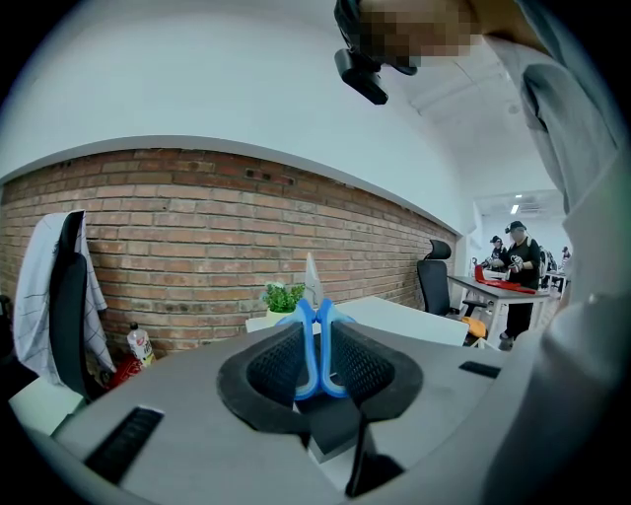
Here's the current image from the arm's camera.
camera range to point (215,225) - 544 millimeters
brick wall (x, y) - (197,237)
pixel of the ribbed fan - No ribbed fan in view
